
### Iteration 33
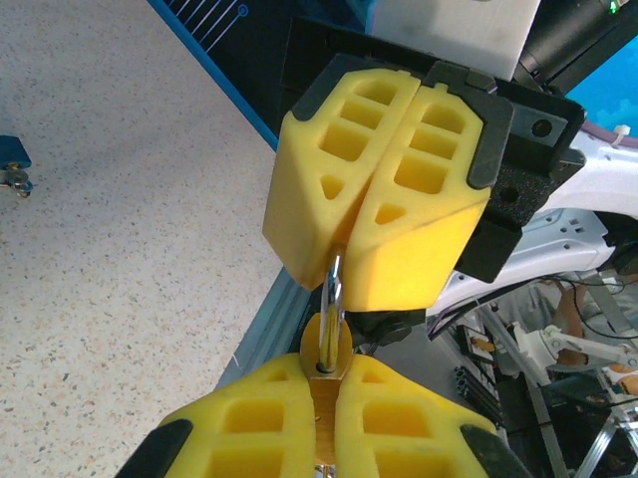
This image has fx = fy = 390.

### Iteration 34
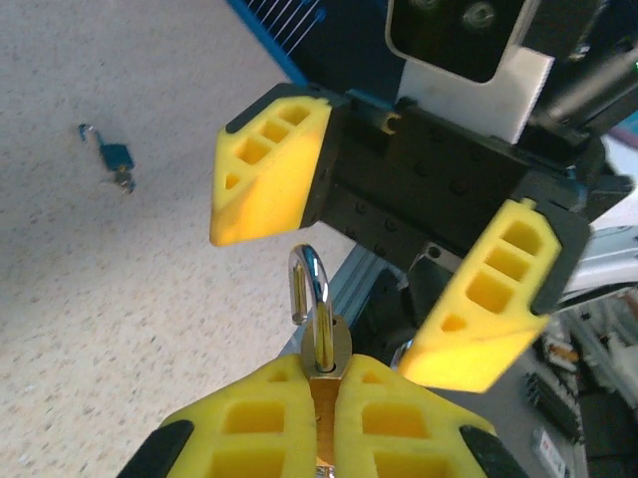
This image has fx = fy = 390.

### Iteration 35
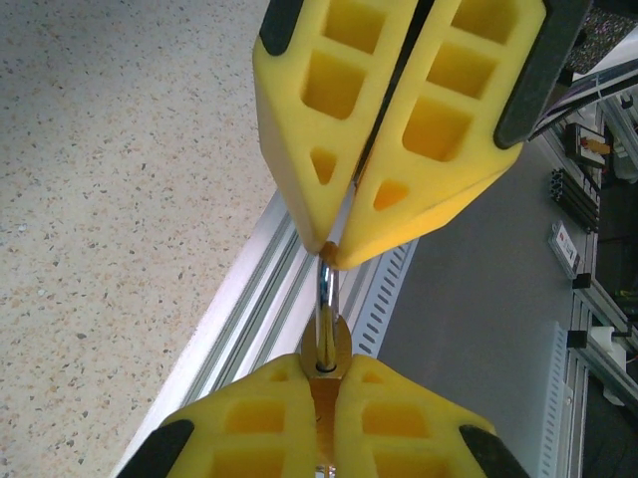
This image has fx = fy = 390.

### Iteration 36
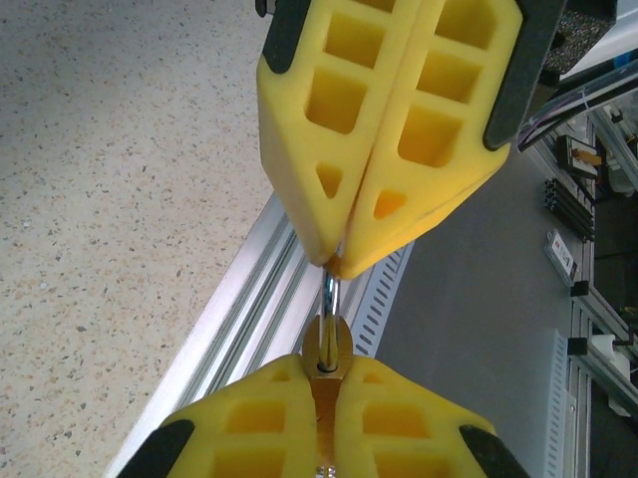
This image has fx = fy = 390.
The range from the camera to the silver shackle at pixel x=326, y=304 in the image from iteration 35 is 81 mm.
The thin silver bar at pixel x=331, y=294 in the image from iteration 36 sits 81 mm from the camera.
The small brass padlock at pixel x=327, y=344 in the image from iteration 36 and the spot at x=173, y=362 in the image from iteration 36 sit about 233 mm from each other.
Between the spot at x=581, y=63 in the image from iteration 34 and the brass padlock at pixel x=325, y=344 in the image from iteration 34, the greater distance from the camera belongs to the spot at x=581, y=63 in the image from iteration 34.
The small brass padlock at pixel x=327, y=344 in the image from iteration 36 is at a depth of 81 mm.
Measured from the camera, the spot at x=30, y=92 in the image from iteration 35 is 252 mm away.
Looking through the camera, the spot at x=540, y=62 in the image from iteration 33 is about 170 mm away.
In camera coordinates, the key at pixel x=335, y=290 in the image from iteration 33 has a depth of 75 mm.
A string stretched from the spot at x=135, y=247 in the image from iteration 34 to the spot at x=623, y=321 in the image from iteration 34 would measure 1444 mm.
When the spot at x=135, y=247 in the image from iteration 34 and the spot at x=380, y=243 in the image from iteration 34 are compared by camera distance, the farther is the spot at x=135, y=247 in the image from iteration 34.
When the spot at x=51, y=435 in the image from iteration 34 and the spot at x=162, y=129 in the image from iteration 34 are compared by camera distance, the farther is the spot at x=162, y=129 in the image from iteration 34.
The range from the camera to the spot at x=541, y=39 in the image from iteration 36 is 74 mm.
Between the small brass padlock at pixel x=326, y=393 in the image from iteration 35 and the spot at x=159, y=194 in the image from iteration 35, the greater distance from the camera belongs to the spot at x=159, y=194 in the image from iteration 35.
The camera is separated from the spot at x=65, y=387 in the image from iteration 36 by 238 mm.
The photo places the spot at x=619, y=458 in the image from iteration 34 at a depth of 2660 mm.
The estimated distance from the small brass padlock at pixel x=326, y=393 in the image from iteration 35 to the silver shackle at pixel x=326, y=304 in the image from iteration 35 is 18 mm.
